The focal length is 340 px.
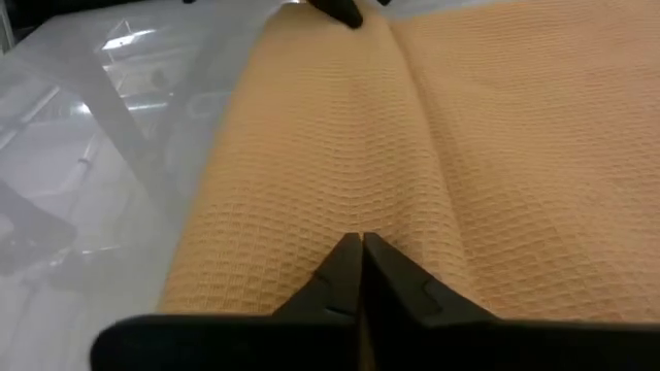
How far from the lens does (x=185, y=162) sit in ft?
0.568

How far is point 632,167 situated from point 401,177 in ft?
0.316

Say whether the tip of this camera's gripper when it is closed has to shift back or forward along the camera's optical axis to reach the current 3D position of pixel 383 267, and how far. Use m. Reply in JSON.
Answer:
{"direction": "back", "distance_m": 0.030}

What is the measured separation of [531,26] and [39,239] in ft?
0.982

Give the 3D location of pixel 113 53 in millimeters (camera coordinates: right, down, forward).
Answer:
(-191, -117, 288)

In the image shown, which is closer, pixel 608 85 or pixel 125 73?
pixel 608 85

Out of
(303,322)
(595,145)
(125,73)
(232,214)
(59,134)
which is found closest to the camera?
(303,322)

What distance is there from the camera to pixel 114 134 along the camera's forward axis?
0.653 ft

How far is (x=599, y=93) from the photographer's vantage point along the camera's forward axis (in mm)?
168

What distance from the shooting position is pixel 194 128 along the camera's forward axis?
7.56 inches

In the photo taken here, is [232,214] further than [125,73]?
No

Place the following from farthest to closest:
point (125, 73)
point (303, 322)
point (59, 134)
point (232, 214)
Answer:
point (125, 73) > point (59, 134) > point (232, 214) > point (303, 322)

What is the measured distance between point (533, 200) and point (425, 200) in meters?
0.043

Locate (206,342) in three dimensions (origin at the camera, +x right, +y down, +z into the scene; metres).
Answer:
(-0.013, 0.016, 0.035)

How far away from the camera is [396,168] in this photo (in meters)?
0.136

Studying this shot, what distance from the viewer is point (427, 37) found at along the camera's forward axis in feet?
0.730

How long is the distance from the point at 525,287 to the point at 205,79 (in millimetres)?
221

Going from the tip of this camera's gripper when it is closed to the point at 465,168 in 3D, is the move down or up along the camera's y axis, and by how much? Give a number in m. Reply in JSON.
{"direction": "up", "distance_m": 0.026}

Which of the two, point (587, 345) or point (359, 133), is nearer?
point (587, 345)

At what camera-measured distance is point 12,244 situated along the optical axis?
14.9 centimetres

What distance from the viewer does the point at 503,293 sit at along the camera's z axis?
107mm

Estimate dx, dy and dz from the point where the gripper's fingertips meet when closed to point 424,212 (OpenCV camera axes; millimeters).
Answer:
(23, -9, 11)

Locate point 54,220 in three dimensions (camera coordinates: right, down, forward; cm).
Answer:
(-13.2, 1.6, 15.6)

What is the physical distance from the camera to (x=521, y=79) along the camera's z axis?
0.606 ft

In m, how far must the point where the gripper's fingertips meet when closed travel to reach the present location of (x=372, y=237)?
0.010

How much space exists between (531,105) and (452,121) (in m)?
0.045

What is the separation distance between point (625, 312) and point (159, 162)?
20.1 centimetres
